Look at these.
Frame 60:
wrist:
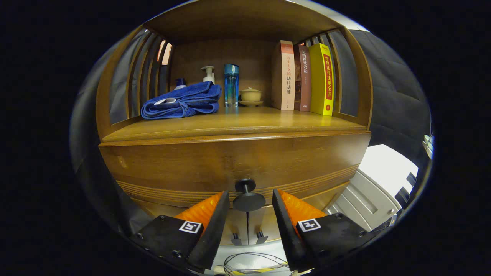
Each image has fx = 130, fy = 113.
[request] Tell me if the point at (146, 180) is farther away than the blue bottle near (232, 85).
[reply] No.
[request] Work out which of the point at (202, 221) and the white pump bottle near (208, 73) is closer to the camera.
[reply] point at (202, 221)
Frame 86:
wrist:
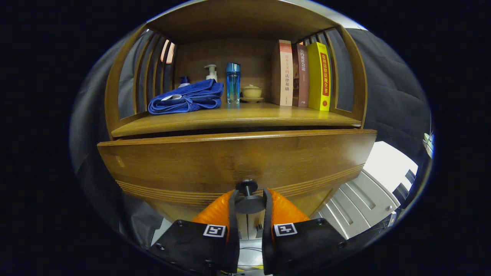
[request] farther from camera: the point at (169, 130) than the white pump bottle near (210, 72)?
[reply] No.
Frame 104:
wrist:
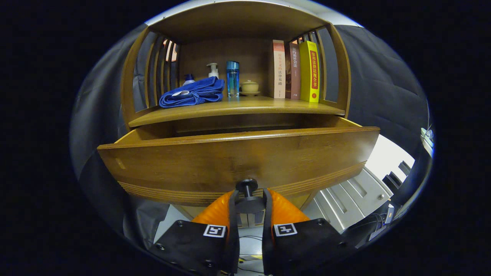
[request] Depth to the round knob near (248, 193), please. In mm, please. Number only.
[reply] 127
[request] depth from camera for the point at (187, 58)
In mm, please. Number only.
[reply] 383
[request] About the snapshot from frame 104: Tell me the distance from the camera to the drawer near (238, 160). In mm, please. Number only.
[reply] 128
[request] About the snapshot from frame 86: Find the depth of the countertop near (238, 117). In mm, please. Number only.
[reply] 168
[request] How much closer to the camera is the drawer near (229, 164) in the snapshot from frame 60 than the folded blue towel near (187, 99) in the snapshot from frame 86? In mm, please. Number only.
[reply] 81
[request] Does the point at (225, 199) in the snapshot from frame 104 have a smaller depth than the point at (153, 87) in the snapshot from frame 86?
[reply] Yes.
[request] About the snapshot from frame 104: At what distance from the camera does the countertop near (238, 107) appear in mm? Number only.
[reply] 212
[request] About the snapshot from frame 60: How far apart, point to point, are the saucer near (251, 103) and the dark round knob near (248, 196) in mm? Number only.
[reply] 343
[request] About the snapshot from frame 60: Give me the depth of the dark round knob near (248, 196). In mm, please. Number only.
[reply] 115
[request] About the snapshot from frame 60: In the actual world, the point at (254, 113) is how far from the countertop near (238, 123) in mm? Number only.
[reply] 98
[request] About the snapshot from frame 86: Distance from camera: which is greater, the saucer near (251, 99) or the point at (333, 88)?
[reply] saucer near (251, 99)
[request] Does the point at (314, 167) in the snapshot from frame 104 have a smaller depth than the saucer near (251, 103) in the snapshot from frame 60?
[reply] Yes.
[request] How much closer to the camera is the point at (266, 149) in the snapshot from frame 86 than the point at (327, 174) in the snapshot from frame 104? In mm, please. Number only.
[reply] 43
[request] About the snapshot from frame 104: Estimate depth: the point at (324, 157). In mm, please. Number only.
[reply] 147
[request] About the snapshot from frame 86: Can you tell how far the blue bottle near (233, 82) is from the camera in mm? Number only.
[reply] 393
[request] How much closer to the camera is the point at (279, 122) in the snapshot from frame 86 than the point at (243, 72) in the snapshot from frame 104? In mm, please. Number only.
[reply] 297
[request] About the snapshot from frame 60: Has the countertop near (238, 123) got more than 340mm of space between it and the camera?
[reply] No.
